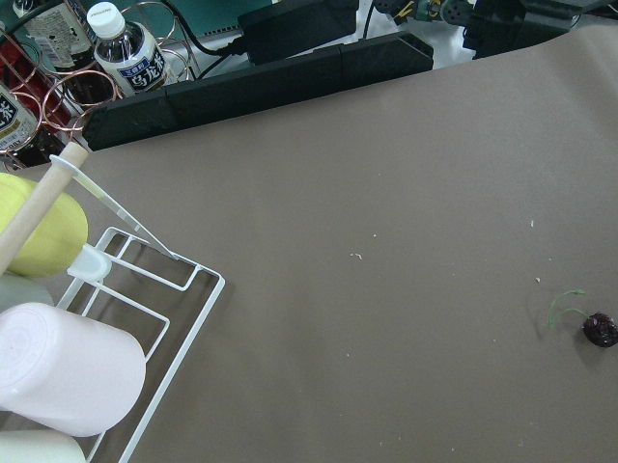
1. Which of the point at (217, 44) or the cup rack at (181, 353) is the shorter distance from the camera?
The cup rack at (181, 353), it seems.
